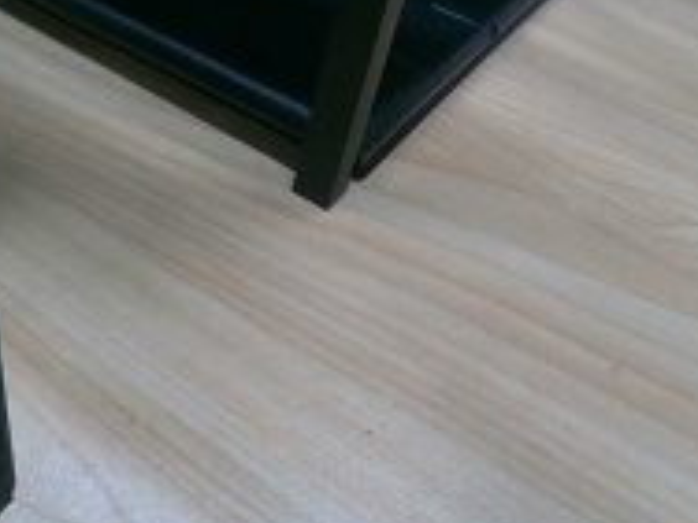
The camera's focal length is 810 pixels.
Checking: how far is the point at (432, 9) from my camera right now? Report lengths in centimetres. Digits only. 14.1
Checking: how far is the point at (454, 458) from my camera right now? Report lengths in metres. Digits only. 0.085
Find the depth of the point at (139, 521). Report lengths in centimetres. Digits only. 7.1
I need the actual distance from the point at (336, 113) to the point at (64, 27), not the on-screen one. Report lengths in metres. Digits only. 0.051
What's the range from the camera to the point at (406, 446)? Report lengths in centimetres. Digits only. 8.5
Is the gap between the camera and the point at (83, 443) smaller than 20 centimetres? yep
